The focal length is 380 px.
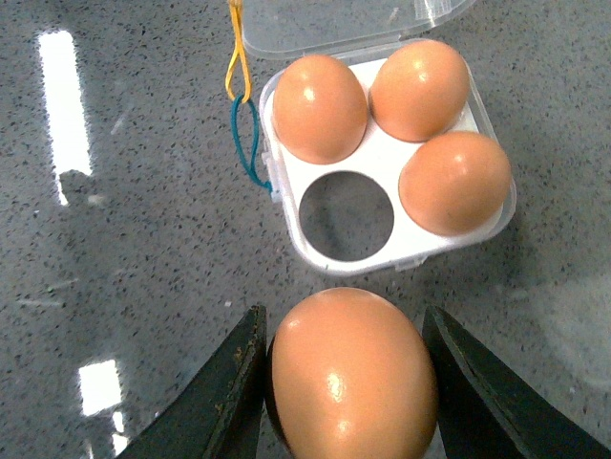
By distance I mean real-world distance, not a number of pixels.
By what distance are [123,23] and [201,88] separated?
0.06m

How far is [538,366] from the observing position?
17.6cm

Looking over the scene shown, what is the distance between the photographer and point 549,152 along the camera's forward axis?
0.20 m

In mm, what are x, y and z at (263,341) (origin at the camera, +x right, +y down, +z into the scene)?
(-10, 25, 89)

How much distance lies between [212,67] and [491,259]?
17.9 centimetres

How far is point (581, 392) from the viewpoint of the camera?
173mm

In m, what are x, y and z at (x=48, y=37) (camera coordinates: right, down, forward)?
(-0.146, -0.111, 0.213)

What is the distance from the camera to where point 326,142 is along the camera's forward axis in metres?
0.15

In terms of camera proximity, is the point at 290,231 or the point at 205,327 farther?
the point at 205,327

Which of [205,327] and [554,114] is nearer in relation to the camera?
[205,327]

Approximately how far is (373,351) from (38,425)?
167 mm

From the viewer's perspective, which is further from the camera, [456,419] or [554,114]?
[554,114]

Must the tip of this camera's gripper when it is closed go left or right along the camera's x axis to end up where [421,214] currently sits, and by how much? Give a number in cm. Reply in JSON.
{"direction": "right", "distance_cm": 3.8}

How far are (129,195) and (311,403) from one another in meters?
0.15

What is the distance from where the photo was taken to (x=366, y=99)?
157mm

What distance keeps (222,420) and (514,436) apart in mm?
48

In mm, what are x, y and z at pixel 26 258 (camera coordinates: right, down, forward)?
(-135, 12, 182)

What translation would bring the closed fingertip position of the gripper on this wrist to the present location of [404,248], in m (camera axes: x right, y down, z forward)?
(0.032, -0.017, 0.055)

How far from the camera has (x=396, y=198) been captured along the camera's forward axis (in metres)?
0.16

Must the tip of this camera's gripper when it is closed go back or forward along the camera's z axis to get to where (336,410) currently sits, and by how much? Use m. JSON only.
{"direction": "back", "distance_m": 0.026}

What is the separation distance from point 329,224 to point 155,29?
0.495ft

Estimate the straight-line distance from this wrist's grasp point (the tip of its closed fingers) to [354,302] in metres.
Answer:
0.01

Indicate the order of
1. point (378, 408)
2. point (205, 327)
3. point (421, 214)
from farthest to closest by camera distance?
point (205, 327)
point (421, 214)
point (378, 408)

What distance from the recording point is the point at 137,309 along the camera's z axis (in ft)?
0.58

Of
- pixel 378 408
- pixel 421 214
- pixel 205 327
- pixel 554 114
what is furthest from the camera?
pixel 554 114

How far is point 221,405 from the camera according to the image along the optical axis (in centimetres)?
6.5

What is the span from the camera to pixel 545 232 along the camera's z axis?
19.3 centimetres
